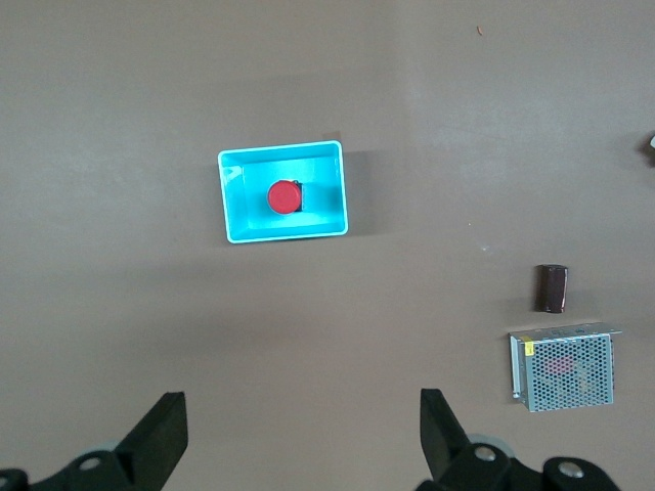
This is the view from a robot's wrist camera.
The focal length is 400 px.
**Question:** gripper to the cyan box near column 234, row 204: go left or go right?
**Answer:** left

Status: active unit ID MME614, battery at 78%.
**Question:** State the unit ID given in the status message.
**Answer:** The unit ID is MME614.

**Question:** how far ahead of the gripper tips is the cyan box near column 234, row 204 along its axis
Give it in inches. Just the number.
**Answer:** 13.5

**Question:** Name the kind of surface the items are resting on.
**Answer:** A smooth, plain grey-brown surface

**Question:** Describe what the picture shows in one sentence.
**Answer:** Two black gripper fingers reach in from the bottom edge over a plain grey-brown surface holding a bright blue tray with a red round-topped item in it, a dark cylinder, and a perforated metal power supply.

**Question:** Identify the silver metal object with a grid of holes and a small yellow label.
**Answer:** It looks like a power supply unit in a perforated metal case.

